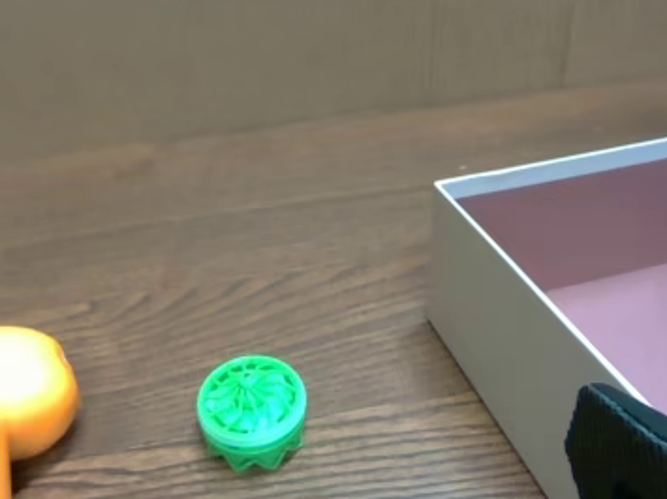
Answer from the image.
> Counting pixel columns from the left edge, does the box seen at [656, 263] come before the middle column?
no
> Because of the box seen at [656, 263], which side of the frame is the safe lane, right or left?
left
